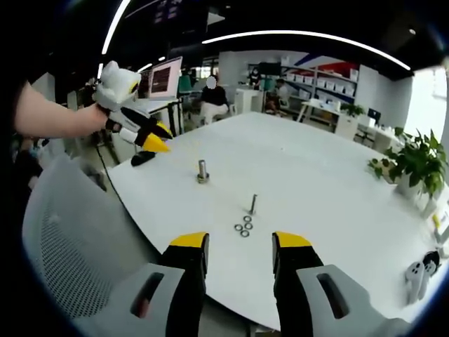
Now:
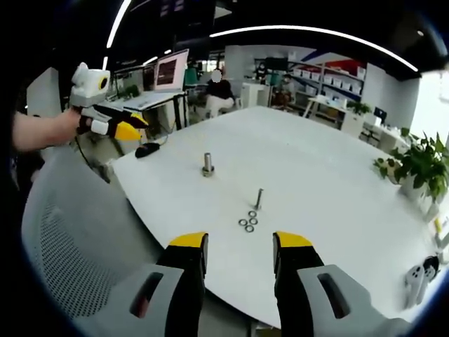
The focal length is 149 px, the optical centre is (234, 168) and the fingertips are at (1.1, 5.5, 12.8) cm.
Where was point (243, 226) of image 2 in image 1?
[238, 231]
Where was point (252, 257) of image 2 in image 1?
[249, 261]
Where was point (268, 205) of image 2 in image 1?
[263, 210]
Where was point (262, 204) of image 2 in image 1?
[256, 209]
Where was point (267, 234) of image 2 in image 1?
[263, 238]
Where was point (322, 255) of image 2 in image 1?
[320, 256]
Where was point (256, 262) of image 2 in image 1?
[253, 266]
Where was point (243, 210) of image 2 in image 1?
[238, 215]
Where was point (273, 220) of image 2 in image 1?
[269, 224]
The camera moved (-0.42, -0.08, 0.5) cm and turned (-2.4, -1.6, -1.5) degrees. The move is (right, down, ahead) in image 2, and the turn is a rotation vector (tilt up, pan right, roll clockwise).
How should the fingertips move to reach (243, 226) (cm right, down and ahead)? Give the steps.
Same point in image 1: (238, 231)
Lens distortion: small
Without the rotation = (238, 231) rotated by (2.4, 1.6, 1.5) degrees = (241, 224)
Shift in x = 241 - 243 = -2 px, too small to triangulate
Estimated depth ≈ 29.2 cm
Right of the camera ≈ 1.9 cm
Down from the camera ≈ 12.0 cm
Offset = (right, down, depth) - fingertips = (1.9, 12.0, 29.2) - (1.1, 5.5, 12.8) = (0.8, 6.5, 16.4) cm
Between the fingers? no
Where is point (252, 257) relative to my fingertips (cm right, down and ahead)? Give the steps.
Same point in image 1: (249, 261)
Lens distortion: too large to triangulate
Estimated depth ≈ 23.5 cm
Right of the camera ≈ 3.4 cm
Down from the camera ≈ 16.2 cm
Offset = (right, down, depth) - fingertips = (3.4, 16.2, 23.5) - (1.1, 5.5, 12.8) = (2.3, 10.7, 10.7) cm
Between the fingers? no
